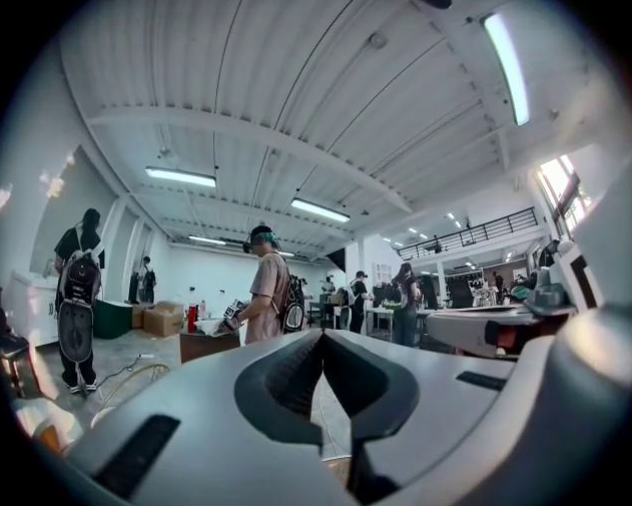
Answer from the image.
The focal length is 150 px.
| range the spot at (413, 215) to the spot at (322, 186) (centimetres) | 182 |
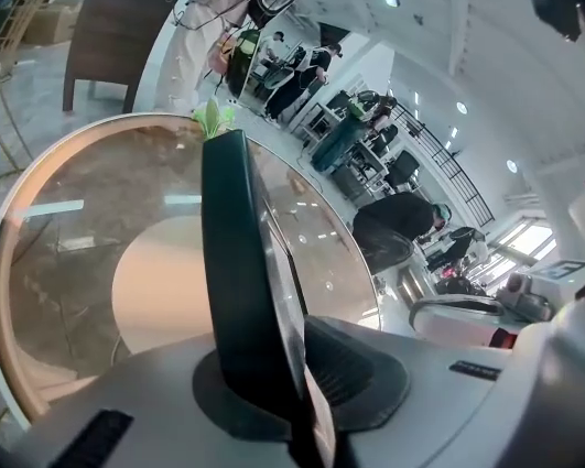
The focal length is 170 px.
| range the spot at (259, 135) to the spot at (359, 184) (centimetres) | 166 |
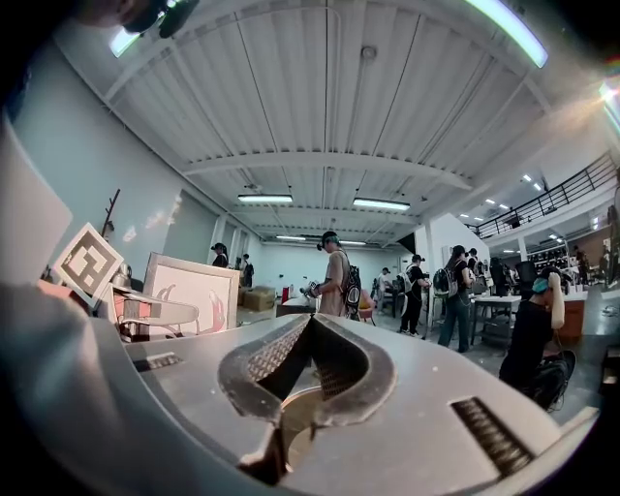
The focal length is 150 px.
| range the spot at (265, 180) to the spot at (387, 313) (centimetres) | 483 |
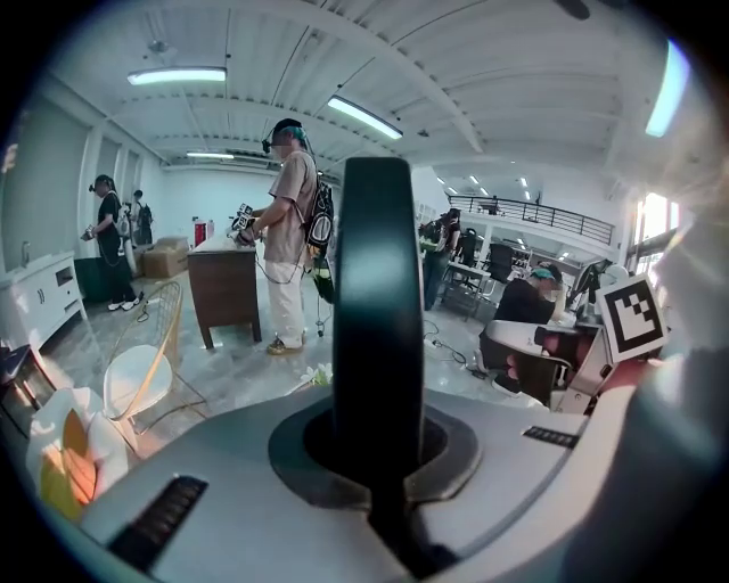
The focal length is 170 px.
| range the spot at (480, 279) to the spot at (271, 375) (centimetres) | 257 |
